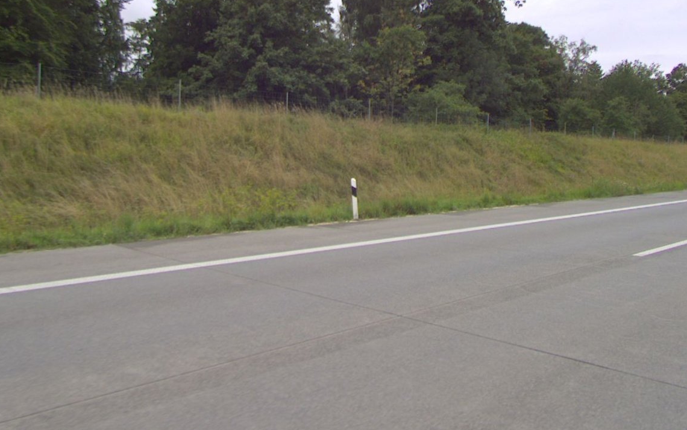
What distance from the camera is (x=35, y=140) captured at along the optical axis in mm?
15499

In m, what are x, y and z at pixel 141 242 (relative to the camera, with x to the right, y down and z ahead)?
(-3.59, 0.48, 10.57)

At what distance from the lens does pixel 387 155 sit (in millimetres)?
25335

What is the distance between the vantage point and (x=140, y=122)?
1867cm

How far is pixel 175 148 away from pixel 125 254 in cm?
958

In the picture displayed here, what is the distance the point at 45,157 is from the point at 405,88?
3552cm

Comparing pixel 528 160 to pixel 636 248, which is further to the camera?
pixel 528 160

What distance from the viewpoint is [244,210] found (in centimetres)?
1469

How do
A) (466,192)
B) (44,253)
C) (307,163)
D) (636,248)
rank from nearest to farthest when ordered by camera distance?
(44,253) < (636,248) < (307,163) < (466,192)

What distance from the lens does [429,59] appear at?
41391mm

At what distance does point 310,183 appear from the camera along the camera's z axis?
65.4 ft

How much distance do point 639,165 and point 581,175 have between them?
13.7m

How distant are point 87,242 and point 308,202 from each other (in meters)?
9.45

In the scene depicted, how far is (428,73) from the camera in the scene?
1865 inches

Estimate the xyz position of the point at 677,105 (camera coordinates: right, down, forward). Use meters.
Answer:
(44.39, -14.21, 81.67)

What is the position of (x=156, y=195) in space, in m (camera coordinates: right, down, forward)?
(-5.08, -0.49, 16.00)

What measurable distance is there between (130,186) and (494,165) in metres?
20.0

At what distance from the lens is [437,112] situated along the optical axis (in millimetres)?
38714

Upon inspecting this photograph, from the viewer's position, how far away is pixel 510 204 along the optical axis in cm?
2042

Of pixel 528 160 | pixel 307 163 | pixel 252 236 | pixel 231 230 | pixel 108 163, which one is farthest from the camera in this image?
pixel 528 160

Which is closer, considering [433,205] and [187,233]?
[187,233]

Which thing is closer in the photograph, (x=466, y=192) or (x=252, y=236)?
(x=252, y=236)

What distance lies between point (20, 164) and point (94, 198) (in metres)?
2.15
